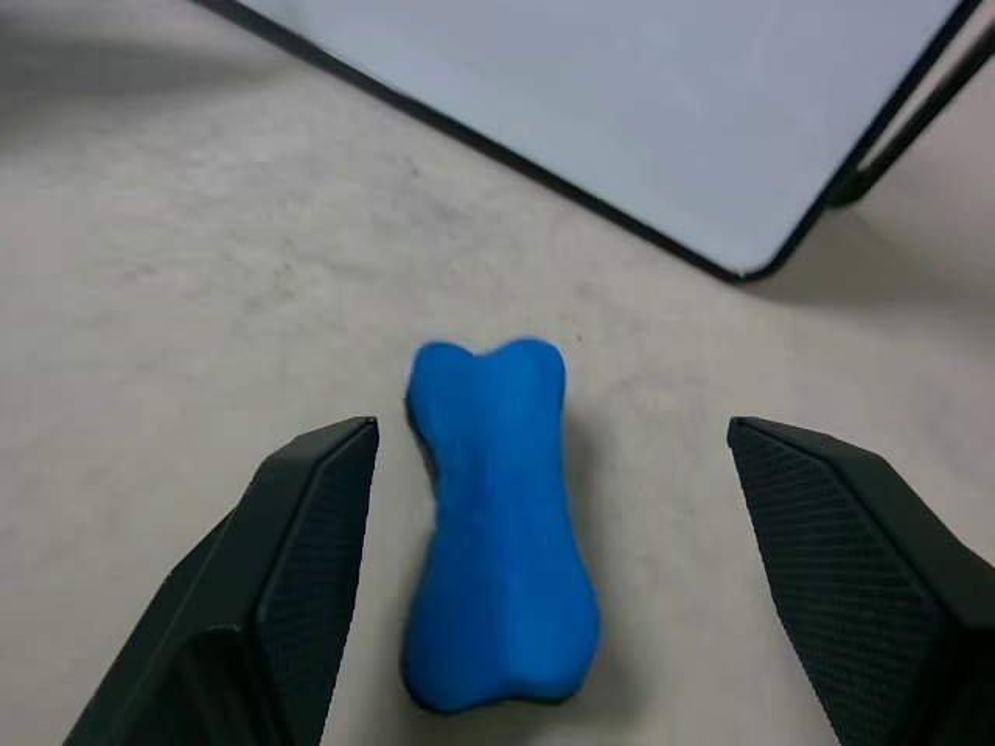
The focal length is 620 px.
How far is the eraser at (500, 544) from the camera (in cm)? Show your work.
Actual span: about 7.1 cm
Edge pixels: (500, 345), (500, 700)
Apparent span = 700 - 345 = 355 px
Depth = focal length * actual span / apparent span = 620 * 7.1 / 355 = 12.4 cm
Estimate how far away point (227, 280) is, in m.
0.162
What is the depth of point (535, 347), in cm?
13.9
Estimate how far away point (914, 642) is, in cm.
6.1
